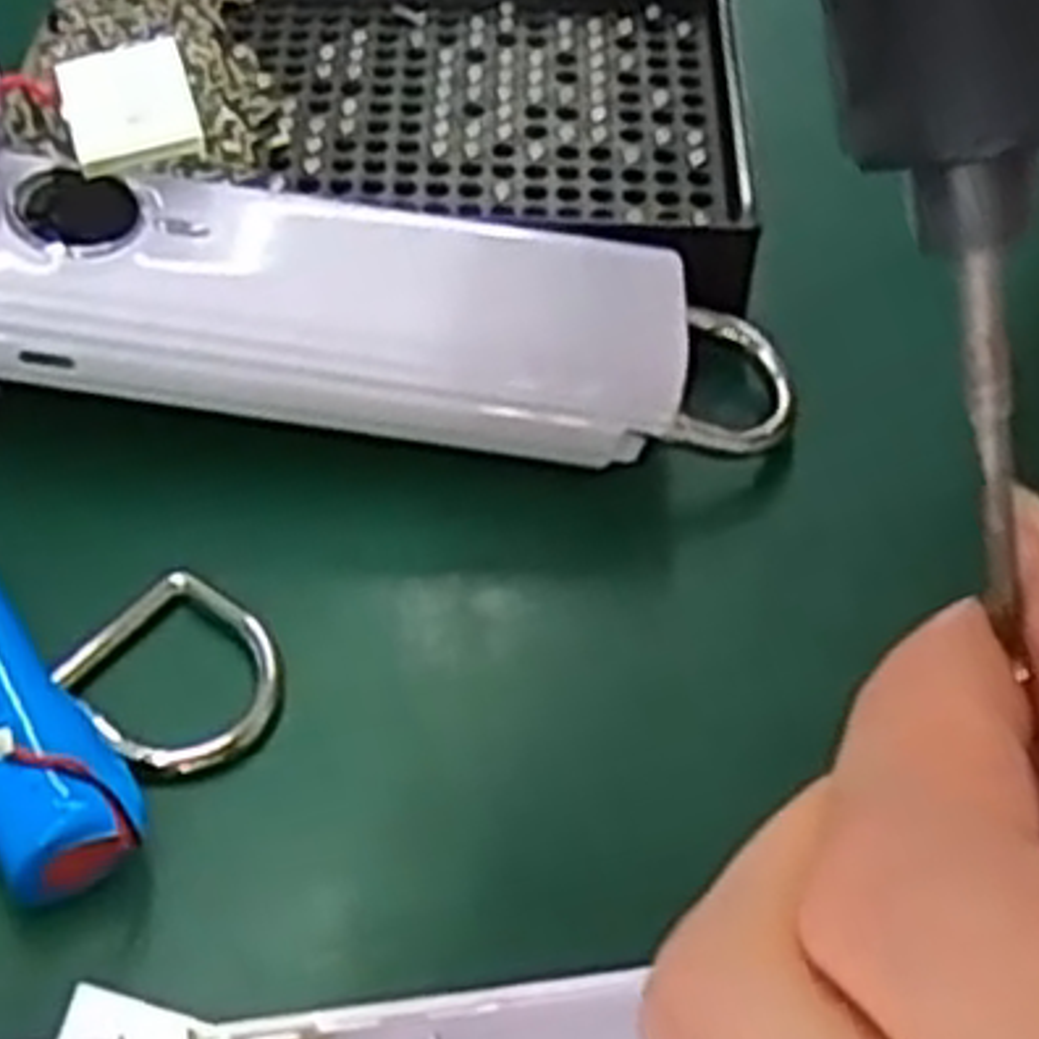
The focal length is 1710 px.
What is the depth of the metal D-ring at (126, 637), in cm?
26.1
